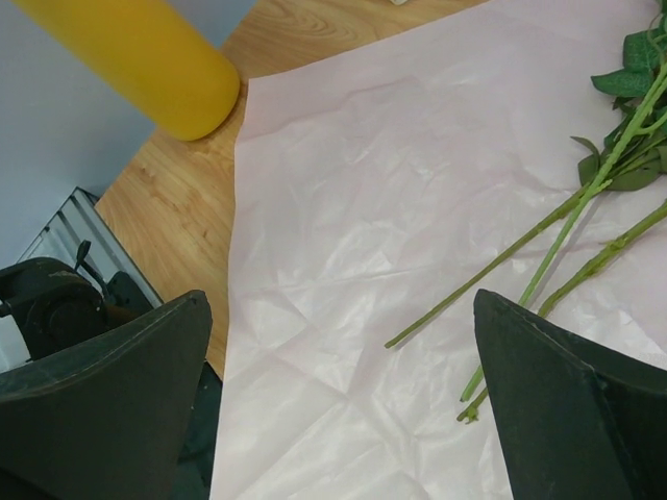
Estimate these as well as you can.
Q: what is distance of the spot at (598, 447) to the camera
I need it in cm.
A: Close to 7.5 cm.
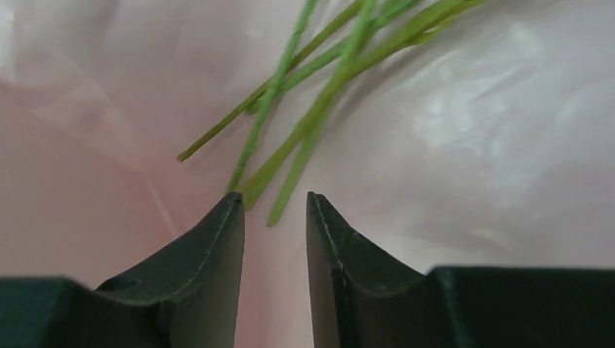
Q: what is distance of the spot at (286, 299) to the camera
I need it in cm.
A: Close to 22.7 cm.
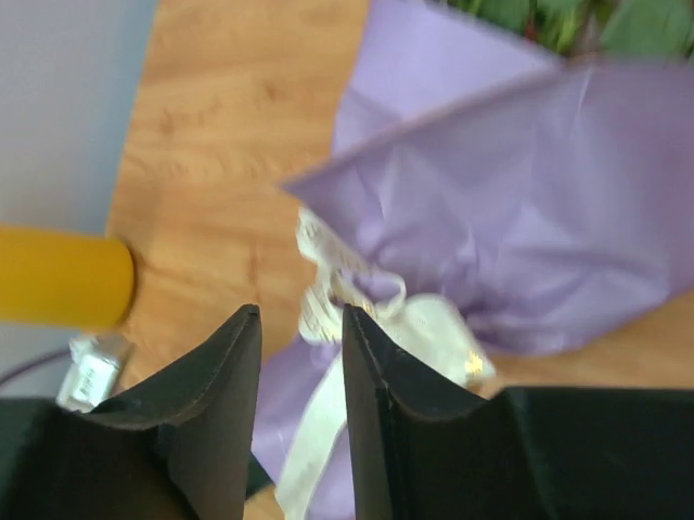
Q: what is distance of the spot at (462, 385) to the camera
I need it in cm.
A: Close to 25.8 cm.
